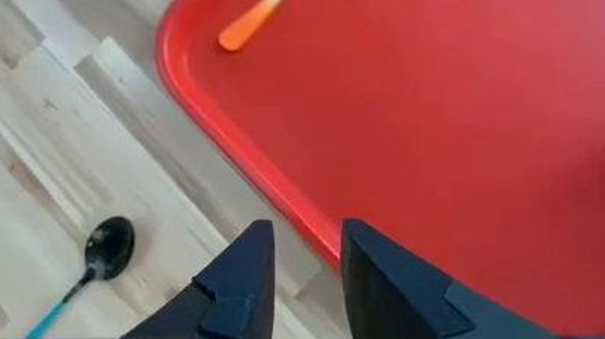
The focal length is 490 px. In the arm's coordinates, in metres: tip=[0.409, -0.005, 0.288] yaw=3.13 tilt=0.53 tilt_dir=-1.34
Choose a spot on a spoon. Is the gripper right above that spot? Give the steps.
Spoon: at (111, 246)
Where the gripper would land: (328, 235)
Gap right in the image: about -0.172 m
Gap up in the image: about -0.011 m
Image right, in the arm's axes = (cos(yaw), sin(yaw)) = (cos(3.13), sin(3.13)) = (-1.000, 0.012)
Image up, in the arm's axes = (-sin(yaw), cos(yaw)) = (-0.012, -1.000)
Move = gap right * image right + gap up * image up = -0.172 * (-1.000, 0.012) + (-0.011) * (-0.012, -1.000) = (0.172, 0.009) m
New position = tip + move = (0.409, -0.005) + (0.172, 0.009) = (0.581, 0.004) m
Distance to move = sqrt(0.172^2 + 0.009^2) = 0.172 m
Lined up (within 0.02 m)? 0.172 >= 0.02, so no
